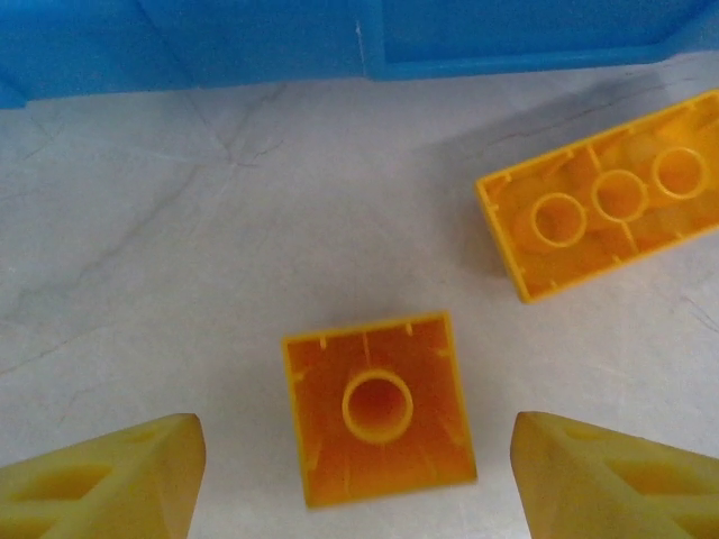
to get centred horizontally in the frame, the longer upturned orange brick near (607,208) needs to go left.
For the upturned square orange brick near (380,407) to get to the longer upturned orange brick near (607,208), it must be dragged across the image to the right.
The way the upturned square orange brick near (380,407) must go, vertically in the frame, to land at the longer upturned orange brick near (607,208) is up.
